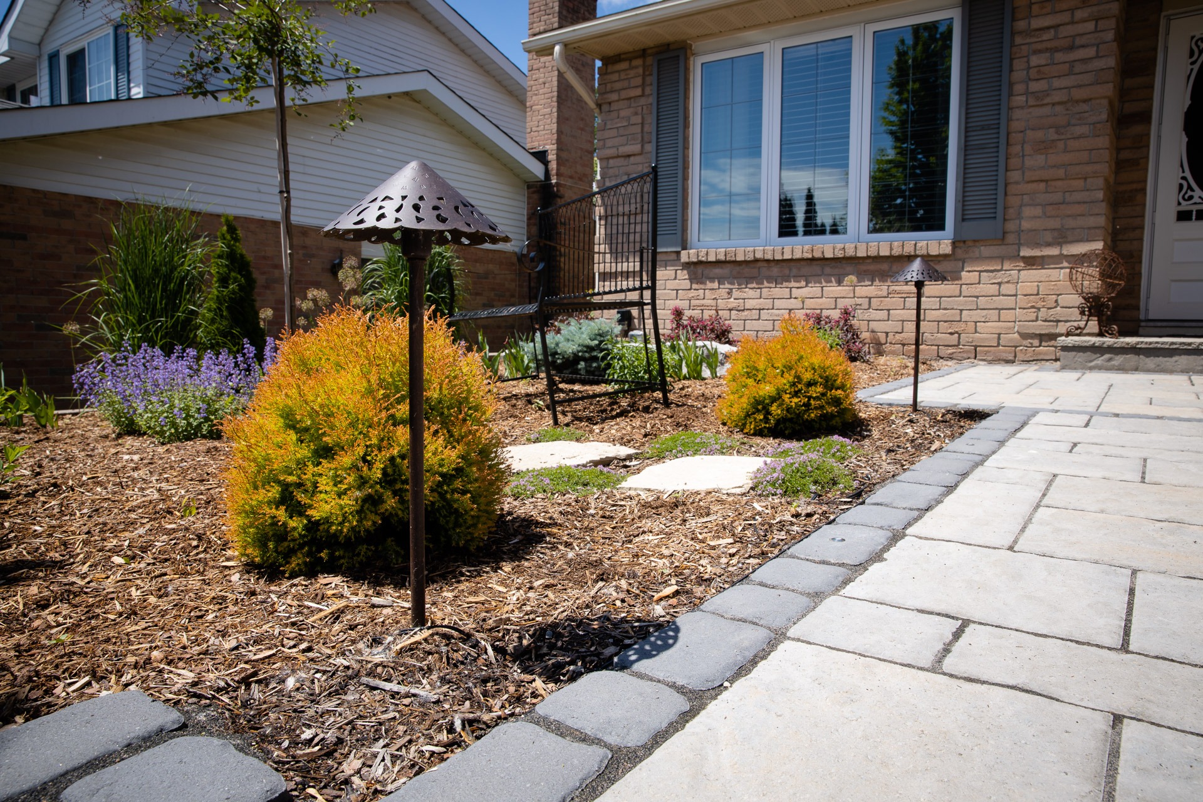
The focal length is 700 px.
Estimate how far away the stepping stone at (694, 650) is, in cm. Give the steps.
Edge pixels: (615, 662), (773, 636)
Physical size: about 34.5 cm
Size in the image = sqrt((773 - 615)^2 + (662 - 636)^2) = 160 px
Distance = focal length * physical size / size in the image = 700 * 34.5 / 160 = 150.9 cm
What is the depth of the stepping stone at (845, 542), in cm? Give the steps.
Edge pixels: (787, 552), (891, 533)
Physical size: about 32.6 cm
Size in the image = sqrt((891 - 787)^2 + (552 - 533)^2) = 106 px
Distance = focal length * physical size / size in the image = 700 * 32.6 / 106 = 215.3 cm
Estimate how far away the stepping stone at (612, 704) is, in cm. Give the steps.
Edge pixels: (535, 709), (688, 703)
Physical size: about 28.4 cm
Size in the image = sqrt((688 - 535)^2 + (709 - 703)^2) = 153 px
Distance = focal length * physical size / size in the image = 700 * 28.4 / 153 = 129.9 cm
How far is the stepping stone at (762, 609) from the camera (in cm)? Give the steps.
Edge pixels: (700, 608), (811, 602)
Physical size: about 27.5 cm
Size in the image = sqrt((811 - 700)^2 + (608 - 602)^2) = 111 px
Distance = focal length * physical size / size in the image = 700 * 27.5 / 111 = 173.4 cm
